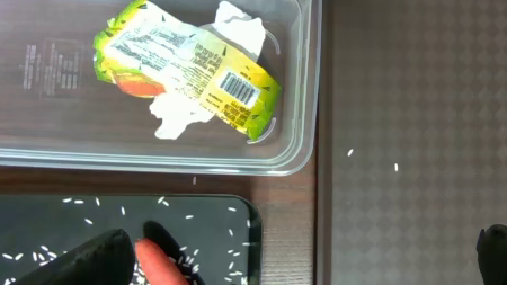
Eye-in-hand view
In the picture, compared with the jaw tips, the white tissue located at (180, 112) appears higher.
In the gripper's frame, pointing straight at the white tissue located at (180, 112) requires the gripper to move down.
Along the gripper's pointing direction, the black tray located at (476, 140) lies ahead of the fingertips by 9 in.
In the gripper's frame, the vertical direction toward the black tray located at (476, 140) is down.
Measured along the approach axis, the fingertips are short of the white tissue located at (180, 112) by 8 in.
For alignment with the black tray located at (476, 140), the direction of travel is right.
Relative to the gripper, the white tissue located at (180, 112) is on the left.
